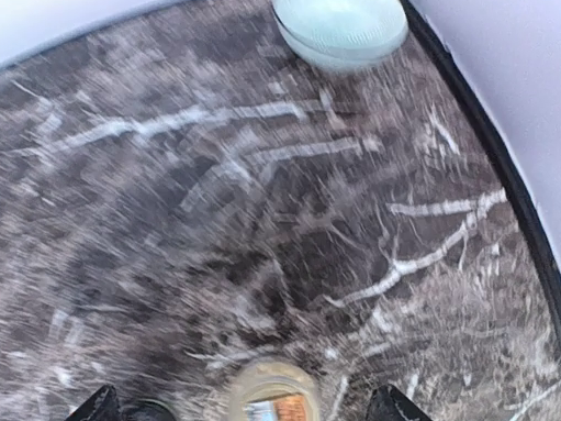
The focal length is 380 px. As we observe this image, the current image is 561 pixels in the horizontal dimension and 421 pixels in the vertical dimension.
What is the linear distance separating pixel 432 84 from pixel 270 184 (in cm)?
18.7

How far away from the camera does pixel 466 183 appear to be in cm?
29.4

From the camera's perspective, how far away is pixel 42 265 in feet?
0.83

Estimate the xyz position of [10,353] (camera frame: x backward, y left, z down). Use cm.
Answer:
(-22.9, 21.2, 11.4)

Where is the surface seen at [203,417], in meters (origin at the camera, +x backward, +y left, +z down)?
(-0.228, 0.050, 0.142)

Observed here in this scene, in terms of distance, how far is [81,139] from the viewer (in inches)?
11.44

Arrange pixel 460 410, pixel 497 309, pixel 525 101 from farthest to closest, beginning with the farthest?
pixel 525 101
pixel 497 309
pixel 460 410

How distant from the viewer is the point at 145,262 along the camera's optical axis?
0.26 m

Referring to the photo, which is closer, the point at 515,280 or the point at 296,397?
the point at 296,397

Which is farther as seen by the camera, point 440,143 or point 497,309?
point 440,143

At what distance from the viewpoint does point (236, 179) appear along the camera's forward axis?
28.5 cm

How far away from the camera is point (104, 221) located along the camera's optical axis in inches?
10.58

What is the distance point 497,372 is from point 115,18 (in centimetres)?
49.4

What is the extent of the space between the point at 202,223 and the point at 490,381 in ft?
0.84

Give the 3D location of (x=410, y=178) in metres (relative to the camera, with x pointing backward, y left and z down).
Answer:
(-0.292, -0.105, -0.026)

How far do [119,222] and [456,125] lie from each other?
0.981 feet

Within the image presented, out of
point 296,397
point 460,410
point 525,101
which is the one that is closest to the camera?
point 296,397

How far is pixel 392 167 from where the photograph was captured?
295 millimetres

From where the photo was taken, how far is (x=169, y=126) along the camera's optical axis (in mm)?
297

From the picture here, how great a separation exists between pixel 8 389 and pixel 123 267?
5.73 inches

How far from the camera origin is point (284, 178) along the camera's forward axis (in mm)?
287

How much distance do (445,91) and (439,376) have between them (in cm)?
24.9

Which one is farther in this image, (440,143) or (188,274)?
(440,143)
